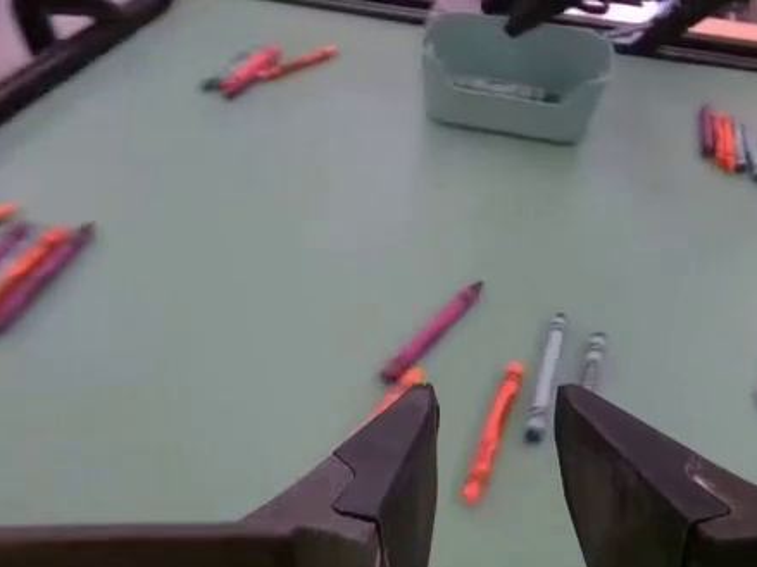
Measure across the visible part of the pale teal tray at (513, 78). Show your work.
Actual size: about 14.7 cm
Opposite edges: (423, 62), (603, 91)
Size in the image = sqrt((603 - 423)^2 + (91 - 62)^2) = 182 px
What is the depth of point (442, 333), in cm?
33.0
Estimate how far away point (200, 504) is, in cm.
24.8
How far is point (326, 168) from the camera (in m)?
0.430
